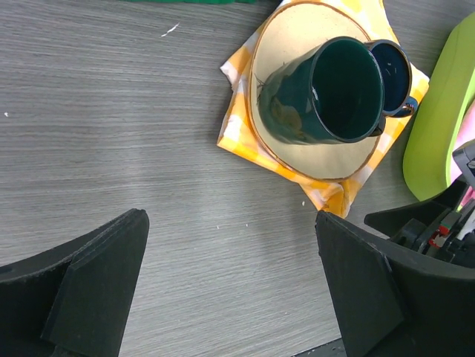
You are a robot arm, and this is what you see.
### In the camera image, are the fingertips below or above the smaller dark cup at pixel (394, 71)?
In the camera image, the fingertips are below the smaller dark cup at pixel (394, 71).

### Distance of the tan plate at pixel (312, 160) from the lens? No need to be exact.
0.33 m.

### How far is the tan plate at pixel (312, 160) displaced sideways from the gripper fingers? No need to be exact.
0.09 m right.

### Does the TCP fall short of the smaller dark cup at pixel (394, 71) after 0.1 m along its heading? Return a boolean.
true

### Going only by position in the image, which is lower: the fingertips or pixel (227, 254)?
Pixel (227, 254) is lower in the image.

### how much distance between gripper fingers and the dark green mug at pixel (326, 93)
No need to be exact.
About 0.22 m from the dark green mug at pixel (326, 93).

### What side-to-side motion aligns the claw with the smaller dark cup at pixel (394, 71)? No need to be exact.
Roughly 0.18 m right.

